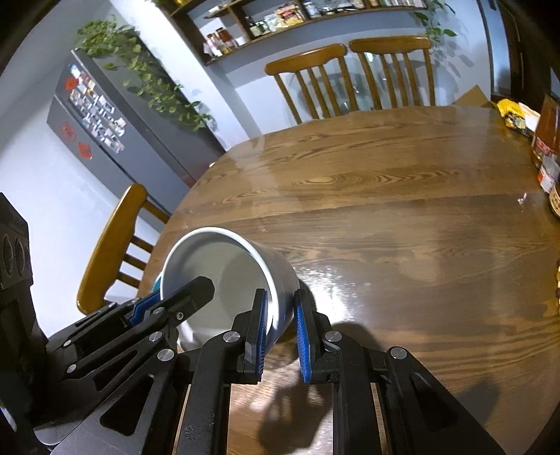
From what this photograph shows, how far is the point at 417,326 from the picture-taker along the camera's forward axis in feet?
0.641

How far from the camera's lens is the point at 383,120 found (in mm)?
413

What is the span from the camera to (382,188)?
0.317 meters

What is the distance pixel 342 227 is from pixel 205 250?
0.756 feet

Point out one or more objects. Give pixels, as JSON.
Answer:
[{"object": "grey fridge", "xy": [105, 116]}]

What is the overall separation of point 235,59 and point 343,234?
132.7 cm

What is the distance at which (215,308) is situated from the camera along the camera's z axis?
0.155 meters

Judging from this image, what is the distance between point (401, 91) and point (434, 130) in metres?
0.765

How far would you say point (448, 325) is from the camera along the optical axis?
175 millimetres

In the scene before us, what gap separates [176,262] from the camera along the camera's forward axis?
0.128 m

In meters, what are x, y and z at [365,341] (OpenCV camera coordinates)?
(0.100, 0.117, 0.214)

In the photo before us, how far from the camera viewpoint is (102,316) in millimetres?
102

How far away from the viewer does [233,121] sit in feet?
4.038

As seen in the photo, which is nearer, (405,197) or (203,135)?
(405,197)

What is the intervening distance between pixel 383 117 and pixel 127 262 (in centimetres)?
81.6

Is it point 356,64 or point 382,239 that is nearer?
point 382,239

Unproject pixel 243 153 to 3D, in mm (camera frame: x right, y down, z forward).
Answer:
(-100, -249, 585)

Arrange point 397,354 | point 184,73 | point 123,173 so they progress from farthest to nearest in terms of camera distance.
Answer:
point 123,173 → point 184,73 → point 397,354
